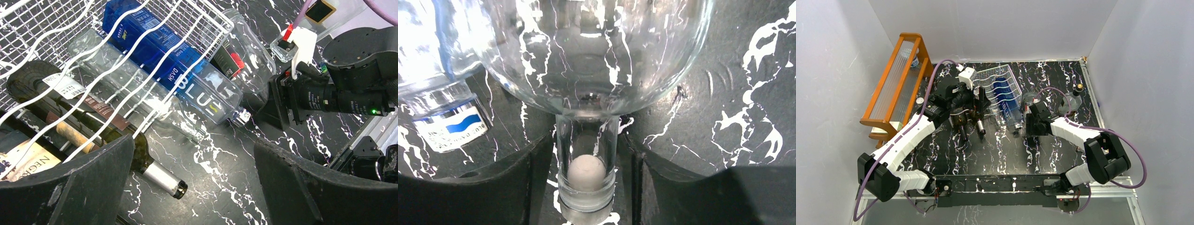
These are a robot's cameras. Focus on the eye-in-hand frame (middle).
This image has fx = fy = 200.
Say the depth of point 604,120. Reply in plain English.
It's 11.4 centimeters away.
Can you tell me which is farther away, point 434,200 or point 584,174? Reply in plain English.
Point 584,174, by depth.
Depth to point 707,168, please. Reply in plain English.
Roughly 16.4 centimeters.
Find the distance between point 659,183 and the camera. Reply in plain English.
6.3 centimeters or so.
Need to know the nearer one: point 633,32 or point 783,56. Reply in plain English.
I'd say point 633,32.
